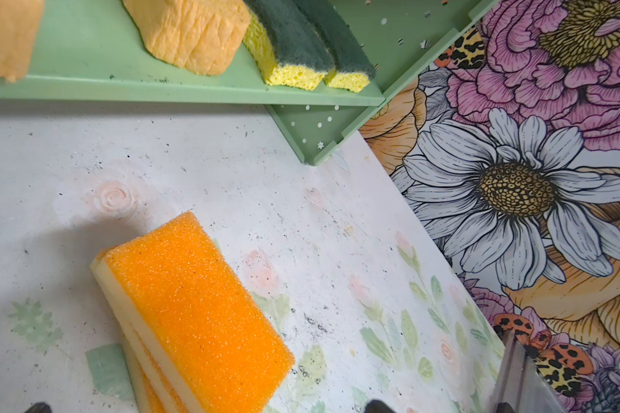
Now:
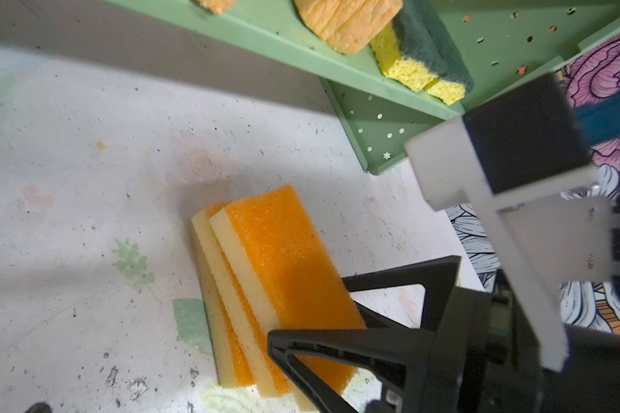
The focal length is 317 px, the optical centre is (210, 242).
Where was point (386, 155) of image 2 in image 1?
[319, 144]
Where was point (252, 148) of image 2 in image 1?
[172, 167]
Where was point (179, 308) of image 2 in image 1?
[94, 359]
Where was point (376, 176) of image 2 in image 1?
[315, 166]
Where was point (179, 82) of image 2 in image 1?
[82, 115]
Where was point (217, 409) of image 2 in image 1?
out of view
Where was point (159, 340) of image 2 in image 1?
[72, 399]
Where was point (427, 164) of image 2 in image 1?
moved
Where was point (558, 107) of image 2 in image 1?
moved
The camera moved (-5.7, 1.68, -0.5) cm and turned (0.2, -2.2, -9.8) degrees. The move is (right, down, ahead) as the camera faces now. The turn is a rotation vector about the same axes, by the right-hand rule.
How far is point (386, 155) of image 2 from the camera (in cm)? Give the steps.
Match in image 1: (319, 144)
Lens distortion: small, but non-square pixels can throw off triangulation
Depth ≈ 44.2 cm
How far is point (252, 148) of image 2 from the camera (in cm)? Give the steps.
Match in image 1: (172, 167)
Lens distortion: small
Corrected for the turn = (172, 167) rotated by (-0.2, 2.2, 9.8) degrees = (197, 164)
Parallax in x = 197 - 252 = -55 px
Pixels from centre = 197 - 210 = -13 px
Depth = (focal length · move right - pixels from centre · move ahead) / parallax = (317 · (-5.7) - (-13) · (-0.5)) / (-55) = (-1806.9 - 6.5) / (-55) = -1813.4 / (-55) = 33.0 cm
